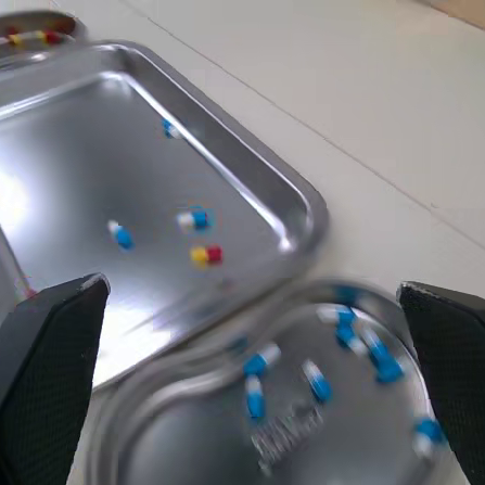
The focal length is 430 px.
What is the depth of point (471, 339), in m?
0.074
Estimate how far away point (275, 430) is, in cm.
20.6
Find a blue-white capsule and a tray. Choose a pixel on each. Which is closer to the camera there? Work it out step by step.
Blue-white capsule: pixel (320, 385), depth ≈ 21.4 cm
Tray: pixel (50, 151), depth ≈ 34.0 cm
Depths: 21.4 < 34.0
Answer: blue-white capsule
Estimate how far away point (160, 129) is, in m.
0.351
